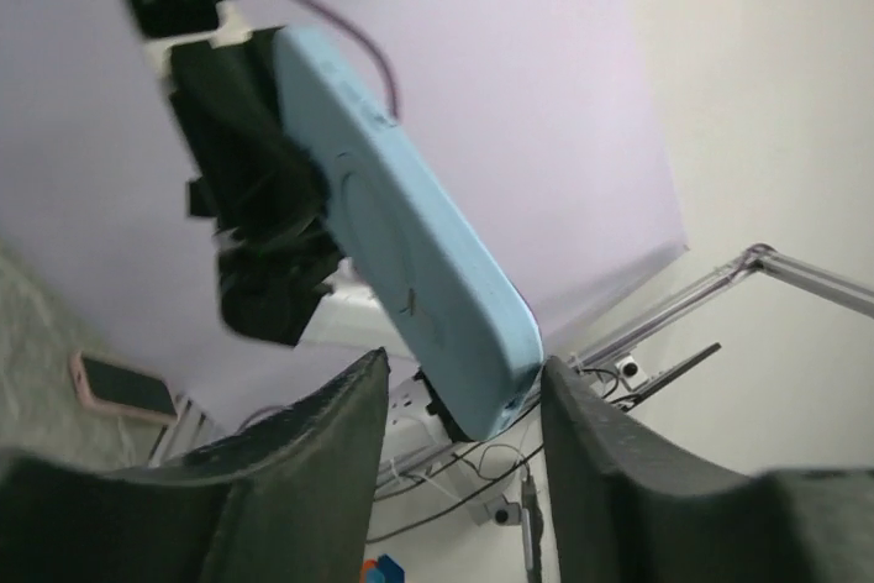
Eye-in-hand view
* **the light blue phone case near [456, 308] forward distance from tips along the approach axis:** 0.6cm
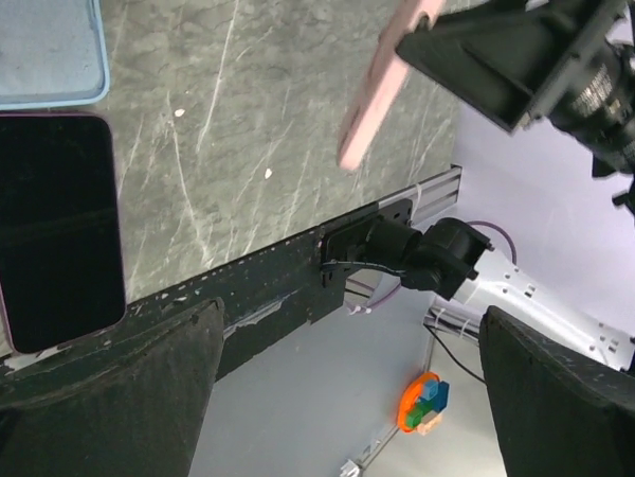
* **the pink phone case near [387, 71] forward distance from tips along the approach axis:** 16.2cm
